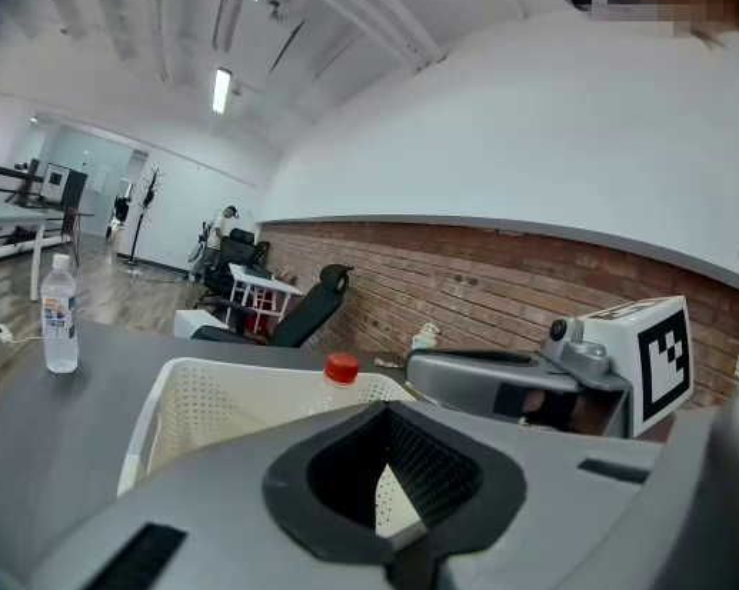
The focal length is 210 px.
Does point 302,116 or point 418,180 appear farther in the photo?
point 302,116

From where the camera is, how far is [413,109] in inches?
46.44

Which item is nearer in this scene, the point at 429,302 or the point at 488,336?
the point at 488,336

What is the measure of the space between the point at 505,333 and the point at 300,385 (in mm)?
729

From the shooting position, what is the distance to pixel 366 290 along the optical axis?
4.392 ft

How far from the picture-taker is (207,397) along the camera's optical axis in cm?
25.2

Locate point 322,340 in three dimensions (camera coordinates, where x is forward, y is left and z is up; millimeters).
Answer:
(1593, 355, -343)

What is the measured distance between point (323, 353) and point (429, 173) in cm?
96.4

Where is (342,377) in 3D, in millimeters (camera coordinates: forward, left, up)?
(195, 26, -78)

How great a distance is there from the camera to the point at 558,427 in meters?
0.093

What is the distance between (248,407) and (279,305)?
178.2 cm

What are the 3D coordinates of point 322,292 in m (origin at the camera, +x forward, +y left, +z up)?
(1.316, 0.290, 0.018)

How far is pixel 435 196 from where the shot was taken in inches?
36.02

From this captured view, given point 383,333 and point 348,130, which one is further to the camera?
point 348,130

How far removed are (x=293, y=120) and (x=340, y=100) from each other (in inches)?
48.15

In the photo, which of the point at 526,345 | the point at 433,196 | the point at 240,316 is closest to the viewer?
the point at 526,345

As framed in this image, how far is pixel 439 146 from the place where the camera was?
0.956 metres

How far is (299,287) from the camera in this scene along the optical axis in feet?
6.877

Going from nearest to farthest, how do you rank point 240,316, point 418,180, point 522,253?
point 522,253
point 418,180
point 240,316

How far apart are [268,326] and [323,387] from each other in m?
2.601

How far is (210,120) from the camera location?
10.051 feet

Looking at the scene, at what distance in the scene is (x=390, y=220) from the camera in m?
1.212

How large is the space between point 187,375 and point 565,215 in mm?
973
